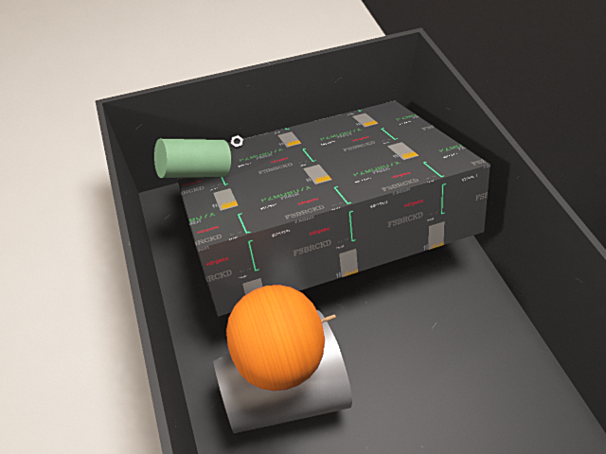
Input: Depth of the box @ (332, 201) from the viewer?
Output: 14.7 in
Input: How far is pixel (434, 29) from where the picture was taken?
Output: 68.0 in
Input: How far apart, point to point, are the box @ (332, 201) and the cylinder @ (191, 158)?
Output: 4.4 in
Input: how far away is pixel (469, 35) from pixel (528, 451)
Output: 62.9 in
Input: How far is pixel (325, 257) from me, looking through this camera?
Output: 15.1 in
